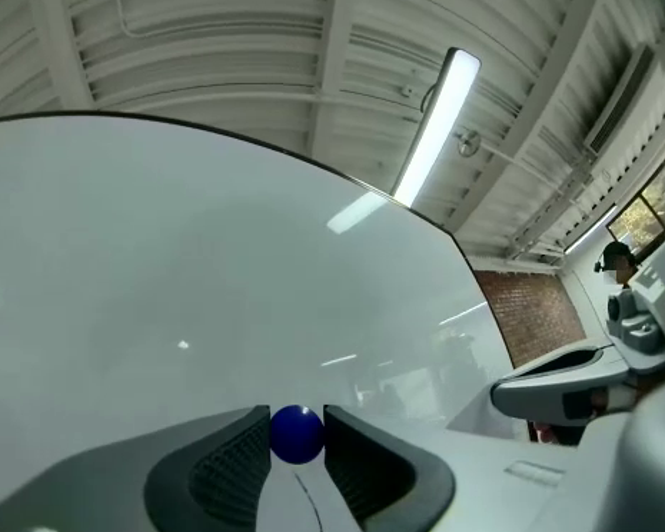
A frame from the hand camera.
**Question:** depth of the magnet at (296, 434)
(Unit: mm) Format: JSON
**Answer:** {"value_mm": 81}

**Question:** The point at (409, 212) further away than the point at (258, 169)? Format: JSON
**Answer:** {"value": true}

**Question:** I need to know which is nearer the camera, the point at (233, 126) or the point at (471, 368). Format: JSON
**Answer:** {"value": "point at (471, 368)"}

**Question:** Using depth, how far is the point at (208, 206) from the magnet at (296, 434) in mm? Format: JSON
**Answer:** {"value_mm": 227}

**Question:** what's the real distance the point at (212, 258) to the point at (258, 169)
(Unit: mm) Format: JSON
**Answer:** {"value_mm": 194}

**Question:** So how far is the point at (233, 126) from the point at (409, 212) in mm? Format: JSON
**Answer:** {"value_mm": 1384}

**Question:** Give me the range from the camera to the point at (112, 158). (Unit: mm) Format: JSON
**Answer:** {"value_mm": 173}

**Question:** how about the point at (212, 258), is it farther than 90 millimeters from the camera
Format: JSON
**Answer:** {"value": true}

